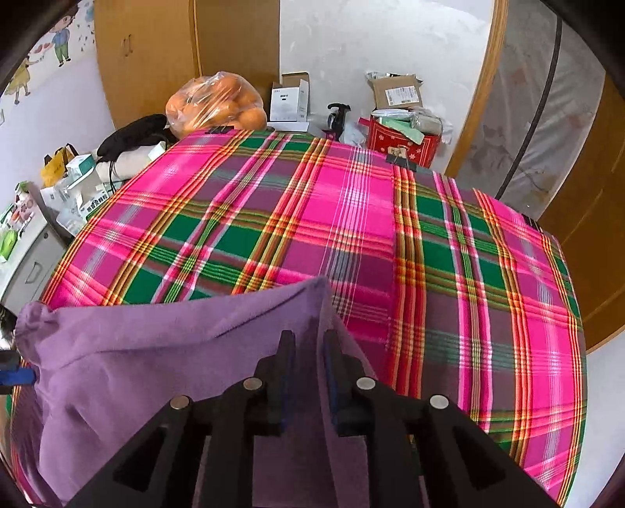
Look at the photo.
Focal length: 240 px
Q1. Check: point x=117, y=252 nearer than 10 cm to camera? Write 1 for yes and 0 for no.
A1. 0

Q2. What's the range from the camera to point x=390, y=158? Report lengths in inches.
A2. Close to 12.7 in.

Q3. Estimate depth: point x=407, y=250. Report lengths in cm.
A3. I'd say 22.3 cm.

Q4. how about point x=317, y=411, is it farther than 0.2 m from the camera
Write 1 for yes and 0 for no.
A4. 0

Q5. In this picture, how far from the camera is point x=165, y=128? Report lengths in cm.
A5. Its depth is about 53.5 cm.

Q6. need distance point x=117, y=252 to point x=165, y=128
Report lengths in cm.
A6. roughly 58.2 cm

